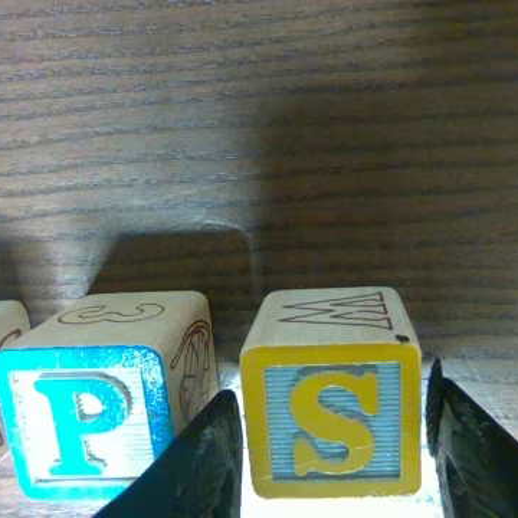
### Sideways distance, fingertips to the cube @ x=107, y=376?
It comes to 3.6 centimetres to the left.

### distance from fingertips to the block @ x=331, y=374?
roughly 2.4 centimetres

